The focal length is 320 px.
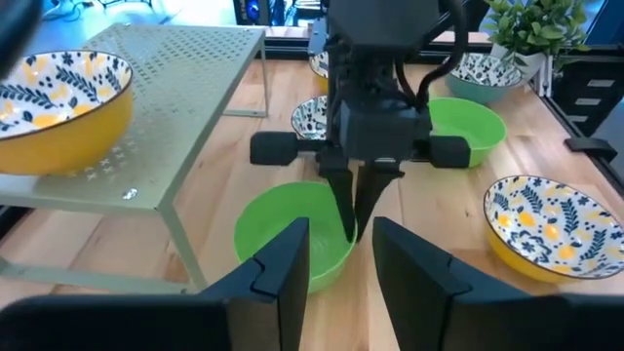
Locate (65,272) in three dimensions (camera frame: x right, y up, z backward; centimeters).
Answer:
(-25.3, -9.6, -31.8)

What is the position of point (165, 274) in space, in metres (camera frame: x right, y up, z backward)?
(-0.151, -0.097, -0.318)

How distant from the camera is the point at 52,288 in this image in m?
0.31

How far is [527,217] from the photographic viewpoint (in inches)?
13.69

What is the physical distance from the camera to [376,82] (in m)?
0.24

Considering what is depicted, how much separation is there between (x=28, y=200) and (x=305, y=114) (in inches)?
12.26

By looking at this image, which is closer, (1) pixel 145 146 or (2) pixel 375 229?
(2) pixel 375 229

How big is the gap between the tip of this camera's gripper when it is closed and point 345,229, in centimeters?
18.8

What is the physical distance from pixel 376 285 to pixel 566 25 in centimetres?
50.9

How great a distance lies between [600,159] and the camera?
440 mm

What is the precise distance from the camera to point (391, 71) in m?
0.25

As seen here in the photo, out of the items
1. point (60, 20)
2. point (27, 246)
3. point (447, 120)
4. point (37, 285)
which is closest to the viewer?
point (37, 285)

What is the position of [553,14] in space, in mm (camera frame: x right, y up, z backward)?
(373, 257, -488)

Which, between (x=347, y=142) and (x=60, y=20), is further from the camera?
(x=60, y=20)

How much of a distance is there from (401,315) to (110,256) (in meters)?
0.35

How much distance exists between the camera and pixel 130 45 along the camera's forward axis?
0.38 meters

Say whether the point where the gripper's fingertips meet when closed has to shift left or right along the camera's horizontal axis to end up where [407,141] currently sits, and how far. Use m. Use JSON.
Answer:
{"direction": "right", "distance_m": 0.052}

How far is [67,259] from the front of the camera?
0.33 meters

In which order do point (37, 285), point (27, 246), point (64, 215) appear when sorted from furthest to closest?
point (64, 215) → point (27, 246) → point (37, 285)

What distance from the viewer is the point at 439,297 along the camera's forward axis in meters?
0.06

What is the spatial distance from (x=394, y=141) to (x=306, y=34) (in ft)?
1.90

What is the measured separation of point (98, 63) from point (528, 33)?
0.58 m

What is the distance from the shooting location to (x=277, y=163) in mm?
263

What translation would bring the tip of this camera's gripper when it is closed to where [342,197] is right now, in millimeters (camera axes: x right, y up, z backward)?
(15, 2, -169)

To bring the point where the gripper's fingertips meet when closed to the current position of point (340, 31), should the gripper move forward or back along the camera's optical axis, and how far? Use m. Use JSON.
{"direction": "forward", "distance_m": 0.078}

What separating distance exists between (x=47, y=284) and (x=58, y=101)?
18.8cm
